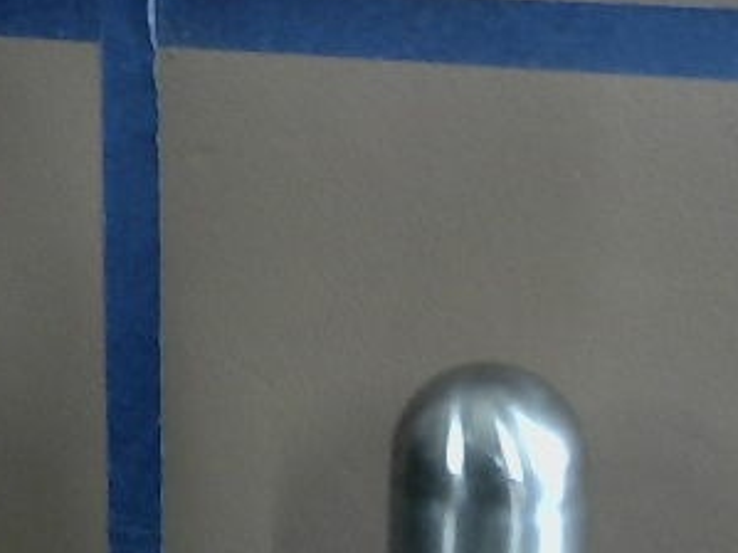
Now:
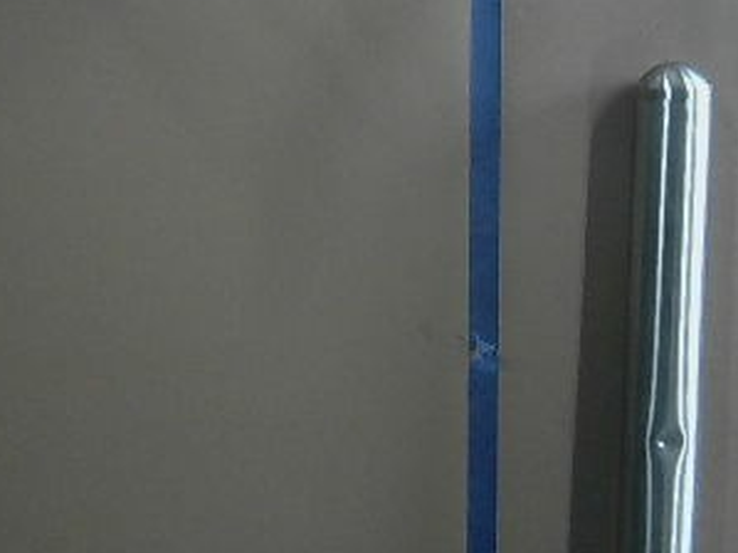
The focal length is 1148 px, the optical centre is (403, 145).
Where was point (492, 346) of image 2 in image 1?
out of view
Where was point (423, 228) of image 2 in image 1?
[24, 551]
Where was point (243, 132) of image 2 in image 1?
out of view
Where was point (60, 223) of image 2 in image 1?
out of view
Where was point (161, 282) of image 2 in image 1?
out of view
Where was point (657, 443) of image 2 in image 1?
out of view
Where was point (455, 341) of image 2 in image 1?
out of view
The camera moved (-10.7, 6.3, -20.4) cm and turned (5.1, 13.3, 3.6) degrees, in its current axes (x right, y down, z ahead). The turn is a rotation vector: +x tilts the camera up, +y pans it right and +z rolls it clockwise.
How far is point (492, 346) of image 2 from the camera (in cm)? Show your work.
Same point in image 1: out of view, so can't triangulate
Estimated depth ≈ 37.5 cm
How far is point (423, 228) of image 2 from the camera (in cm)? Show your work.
Same point in image 1: (24, 551)
Lens distortion: small
Without the rotation = (24, 551) rotated by (-5.1, -13.3, -3.6) degrees = (-290, 762)
Shift in x = -290 - 423 = -713 px
Pixels from centre = -290 - 403 = -693 px
Depth = (focal length · move right - pixels from centre · move ahead) / shift = (1148 · (-10.7) - (-693) · (-20.4)) / (-713) = (-12283.6 - 14137.2) / (-713) = -26420.8 / (-713) = 37.1 cm
